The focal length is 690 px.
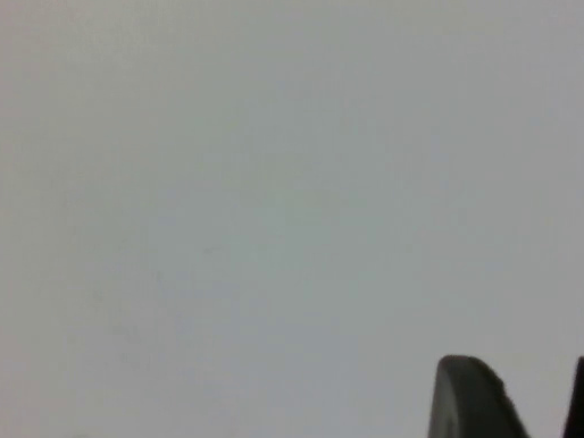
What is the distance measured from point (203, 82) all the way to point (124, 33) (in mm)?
64

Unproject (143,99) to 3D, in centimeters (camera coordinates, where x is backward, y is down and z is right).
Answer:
(-44.5, -7.7, -9.6)

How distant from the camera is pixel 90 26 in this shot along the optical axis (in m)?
0.45

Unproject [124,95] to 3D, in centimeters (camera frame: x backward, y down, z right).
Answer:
(-45.0, -8.1, -10.9)

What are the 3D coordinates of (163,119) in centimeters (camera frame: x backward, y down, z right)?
(-44.3, -6.4, -8.3)

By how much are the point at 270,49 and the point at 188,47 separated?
56 mm

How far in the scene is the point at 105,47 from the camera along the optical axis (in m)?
0.45

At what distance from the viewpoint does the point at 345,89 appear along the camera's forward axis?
15.62 inches

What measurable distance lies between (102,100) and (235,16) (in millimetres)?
110

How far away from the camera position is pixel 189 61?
0.43 meters

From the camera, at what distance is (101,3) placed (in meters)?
0.45

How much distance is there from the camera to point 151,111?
1.460ft

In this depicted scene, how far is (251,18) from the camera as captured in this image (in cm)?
41.0

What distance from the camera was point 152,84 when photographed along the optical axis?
0.44m

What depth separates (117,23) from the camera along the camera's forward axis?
44.3cm
